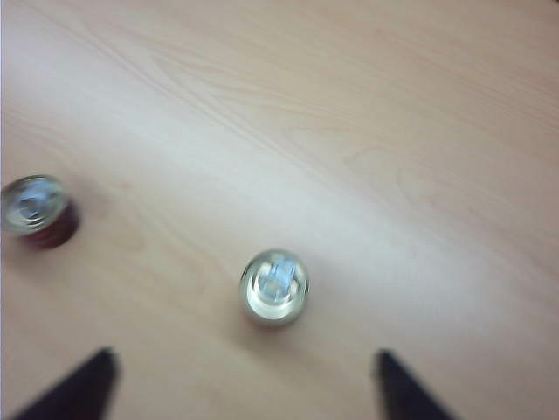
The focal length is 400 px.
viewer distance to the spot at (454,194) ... 40.4 cm
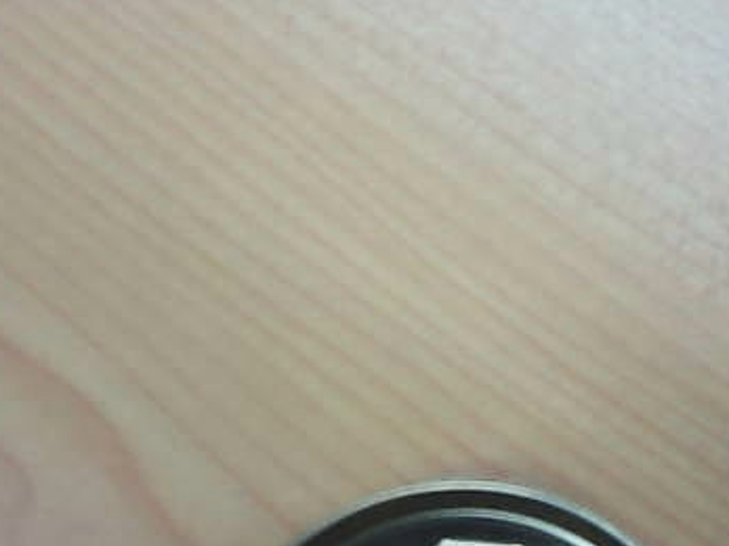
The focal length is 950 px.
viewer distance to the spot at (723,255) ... 13.0 cm
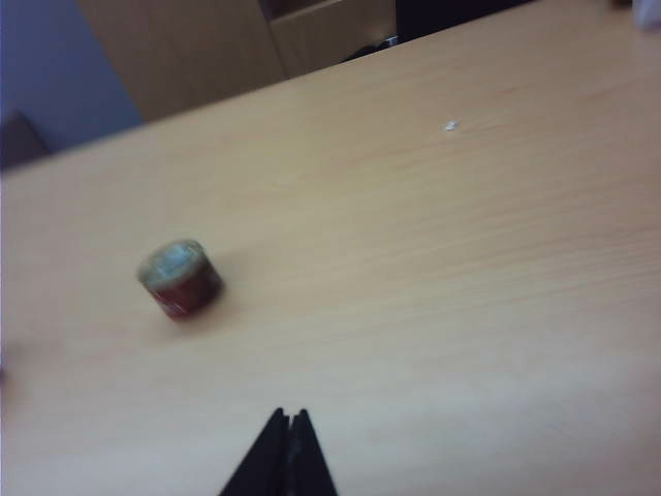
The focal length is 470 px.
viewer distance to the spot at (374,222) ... 38.9 cm
